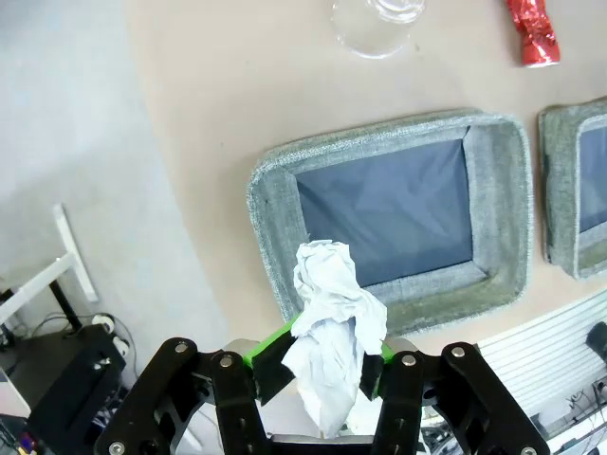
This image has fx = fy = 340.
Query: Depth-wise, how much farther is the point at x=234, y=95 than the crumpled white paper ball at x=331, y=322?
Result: Something like 23.3 cm.
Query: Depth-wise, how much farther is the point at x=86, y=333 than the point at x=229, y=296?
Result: Something like 85.4 cm.
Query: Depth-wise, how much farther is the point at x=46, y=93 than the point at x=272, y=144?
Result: Something like 73.9 cm.
